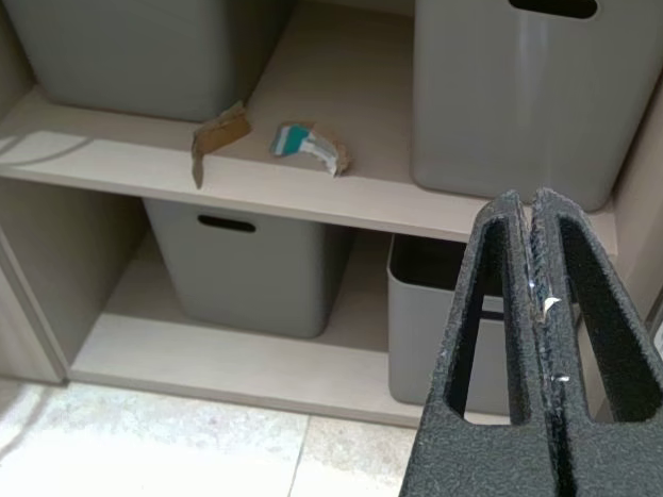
**Depth reading at the brown scrap at 215,137?**
81.0 centimetres

**Judge whether the wrapper at 309,146 lies more than 200 centimetres away from the camera. Yes or no?**
no

**Distance from the wrapper at 309,146 to the brown scrap at 215,137?**
10.3 centimetres

**Tell me which of the spot at 255,291 and the spot at 35,178 sits nearer to the lens.**
the spot at 35,178

**Estimate the camera's range to the spot at 132,54.**
78.4 centimetres

**Which is nearer to us in this shot, the spot at 265,136 or the spot at 97,392?**
the spot at 265,136

